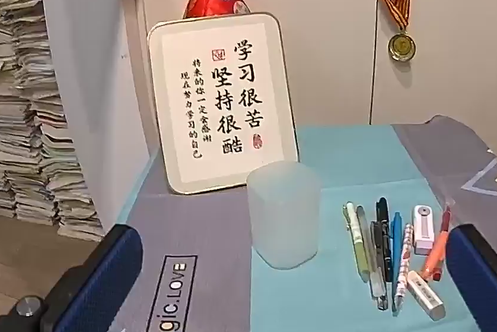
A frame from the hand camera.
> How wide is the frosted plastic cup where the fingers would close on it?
It measures about 2.8 in.
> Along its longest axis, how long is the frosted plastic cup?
Approximately 4.6 in.
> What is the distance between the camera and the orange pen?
I'd estimate 14.0 in.
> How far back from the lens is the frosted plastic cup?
It's roughly 14.1 in from the lens.
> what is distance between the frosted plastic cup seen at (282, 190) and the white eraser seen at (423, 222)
Estimated: 7.4 in.
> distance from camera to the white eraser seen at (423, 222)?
Its depth is about 16.4 in.
